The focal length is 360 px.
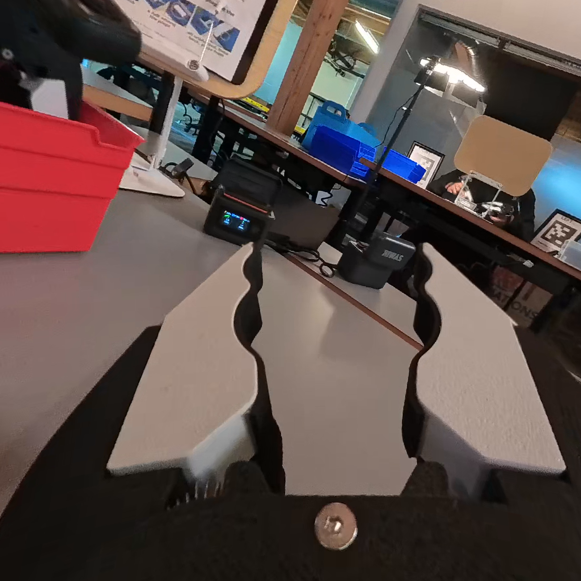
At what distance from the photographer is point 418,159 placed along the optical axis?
2.42m

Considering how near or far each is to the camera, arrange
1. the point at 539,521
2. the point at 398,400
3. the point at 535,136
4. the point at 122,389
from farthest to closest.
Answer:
the point at 535,136 > the point at 398,400 > the point at 122,389 > the point at 539,521

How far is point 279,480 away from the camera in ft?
0.65

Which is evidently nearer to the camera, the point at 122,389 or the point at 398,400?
the point at 122,389

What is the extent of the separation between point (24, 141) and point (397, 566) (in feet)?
0.90

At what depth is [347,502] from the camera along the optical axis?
0.175ft

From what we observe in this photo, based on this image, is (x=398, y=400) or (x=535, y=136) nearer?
(x=398, y=400)

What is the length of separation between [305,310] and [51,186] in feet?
0.76

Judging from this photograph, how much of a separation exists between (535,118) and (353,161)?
830mm

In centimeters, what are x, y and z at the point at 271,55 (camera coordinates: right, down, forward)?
(-2.0, -31.3, 47.3)

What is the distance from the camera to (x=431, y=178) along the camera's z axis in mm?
2424

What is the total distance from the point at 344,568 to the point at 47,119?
10.56 inches

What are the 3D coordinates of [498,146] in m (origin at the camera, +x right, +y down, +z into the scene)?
(0.870, -0.601, 1.361)

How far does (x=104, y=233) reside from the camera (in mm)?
357

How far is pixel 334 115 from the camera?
2.11 m

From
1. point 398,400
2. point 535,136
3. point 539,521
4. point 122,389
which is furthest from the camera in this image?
point 535,136

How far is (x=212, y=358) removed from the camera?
0.284 ft

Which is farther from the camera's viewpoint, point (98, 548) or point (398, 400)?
point (398, 400)

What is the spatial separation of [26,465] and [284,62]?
4.92 metres

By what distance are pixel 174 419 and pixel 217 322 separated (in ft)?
0.09

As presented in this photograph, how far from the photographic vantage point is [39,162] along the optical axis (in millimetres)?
242

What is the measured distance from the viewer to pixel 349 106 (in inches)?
154.08

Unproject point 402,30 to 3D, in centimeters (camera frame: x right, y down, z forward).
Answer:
(118.1, -269.0, 347.6)
